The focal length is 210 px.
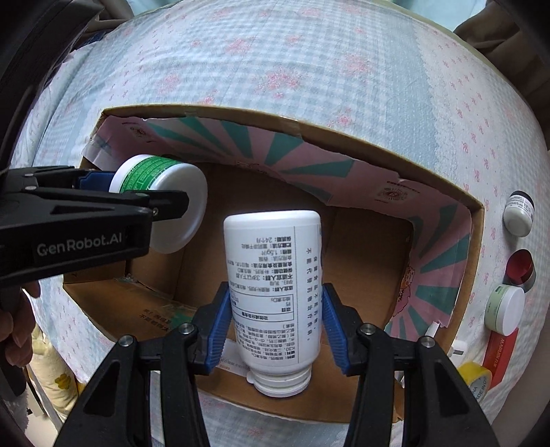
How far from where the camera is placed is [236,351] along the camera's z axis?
0.472 ft

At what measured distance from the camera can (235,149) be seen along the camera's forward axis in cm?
14.9

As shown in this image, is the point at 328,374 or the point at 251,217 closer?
the point at 251,217

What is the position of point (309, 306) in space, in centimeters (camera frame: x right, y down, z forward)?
(1.5, 3.2, 9.1)

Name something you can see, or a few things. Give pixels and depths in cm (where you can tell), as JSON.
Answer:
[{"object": "small white jar", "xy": [519, 213]}, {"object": "red-capped jar", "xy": [521, 266]}, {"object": "white bottle", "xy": [275, 275], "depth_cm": 8.4}, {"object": "pale green jar", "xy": [505, 309]}, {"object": "blue checked bedspread", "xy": [275, 69], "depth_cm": 20.3}]

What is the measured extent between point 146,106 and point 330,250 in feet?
0.643

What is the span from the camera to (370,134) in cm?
18.9

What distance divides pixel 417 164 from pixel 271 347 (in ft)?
0.399

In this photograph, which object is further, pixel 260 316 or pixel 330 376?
pixel 330 376

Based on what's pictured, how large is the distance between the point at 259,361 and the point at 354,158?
11.7 cm

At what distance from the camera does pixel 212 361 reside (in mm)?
66

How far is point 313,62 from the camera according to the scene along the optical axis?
0.198 m

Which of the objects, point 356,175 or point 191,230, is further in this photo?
point 191,230

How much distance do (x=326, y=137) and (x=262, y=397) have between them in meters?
0.162

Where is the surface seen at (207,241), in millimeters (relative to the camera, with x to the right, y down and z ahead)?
(-68, 7, 203)

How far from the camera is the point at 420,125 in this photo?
18.2 cm

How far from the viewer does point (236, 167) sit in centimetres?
19.8

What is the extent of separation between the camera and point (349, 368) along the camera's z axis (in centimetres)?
6.1
